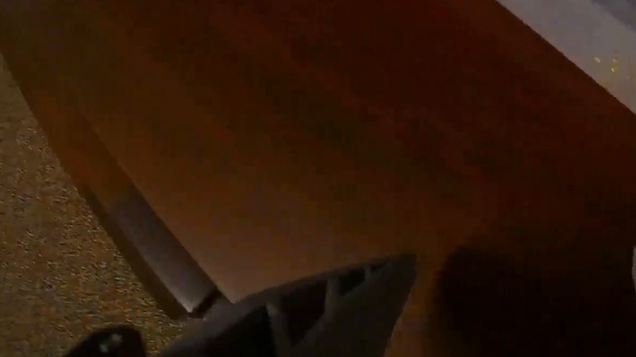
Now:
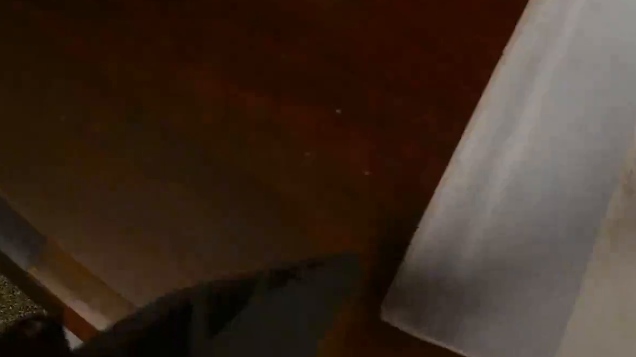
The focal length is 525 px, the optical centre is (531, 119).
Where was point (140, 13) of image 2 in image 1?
[463, 177]
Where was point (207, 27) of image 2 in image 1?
[537, 203]
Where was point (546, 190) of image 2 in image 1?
out of view
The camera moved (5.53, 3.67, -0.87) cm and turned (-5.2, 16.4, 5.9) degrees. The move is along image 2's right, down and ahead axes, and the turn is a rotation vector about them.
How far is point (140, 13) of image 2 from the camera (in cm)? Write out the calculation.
Same point in image 1: (463, 177)
Lens distortion: too large to triangulate
Depth by eye ≈ 13.6 cm
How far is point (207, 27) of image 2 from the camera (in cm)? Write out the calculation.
Same point in image 1: (537, 203)
Lens distortion: too large to triangulate
Depth by eye ≈ 13.9 cm
